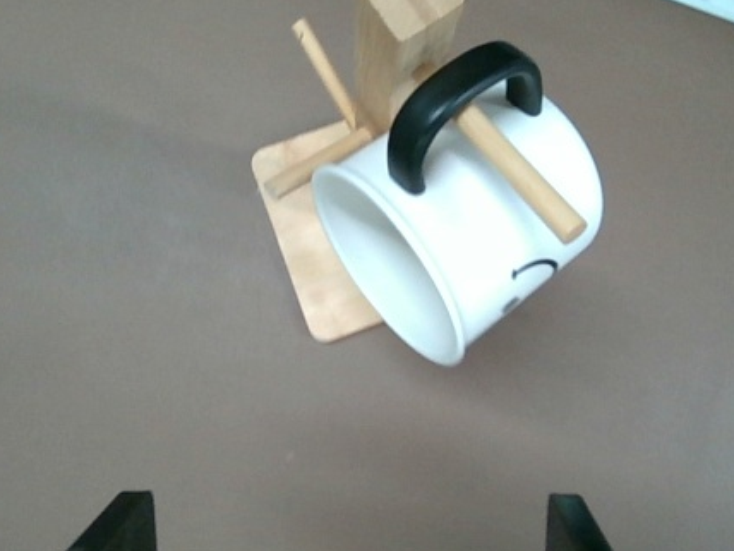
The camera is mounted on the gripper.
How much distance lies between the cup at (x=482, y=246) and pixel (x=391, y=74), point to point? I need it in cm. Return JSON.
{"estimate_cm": 7}

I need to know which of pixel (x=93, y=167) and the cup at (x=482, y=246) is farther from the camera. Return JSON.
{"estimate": "pixel (x=93, y=167)"}

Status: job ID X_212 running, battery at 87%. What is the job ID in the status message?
The job ID is X_212.

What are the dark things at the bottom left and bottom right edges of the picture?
They are the tips of the gripper's fingers.

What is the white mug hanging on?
The white mug is hanging on a peg of a wooden stand.

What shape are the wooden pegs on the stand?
The wooden pegs are long, thin cylinders.

